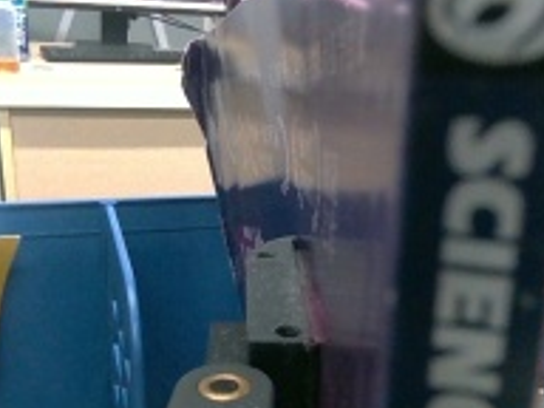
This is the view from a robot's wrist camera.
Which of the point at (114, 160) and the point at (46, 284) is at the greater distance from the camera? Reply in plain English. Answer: the point at (114, 160)
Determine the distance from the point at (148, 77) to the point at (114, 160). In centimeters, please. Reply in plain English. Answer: Roughly 21.8 centimetres in a straight line.
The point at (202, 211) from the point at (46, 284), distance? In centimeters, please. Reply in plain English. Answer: It's about 6.5 centimetres.
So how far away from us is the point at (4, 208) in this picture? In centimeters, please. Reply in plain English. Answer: It's 21.3 centimetres away.
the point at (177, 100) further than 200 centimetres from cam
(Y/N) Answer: N
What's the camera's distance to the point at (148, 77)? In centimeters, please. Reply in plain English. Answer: The depth is 147.6 centimetres.
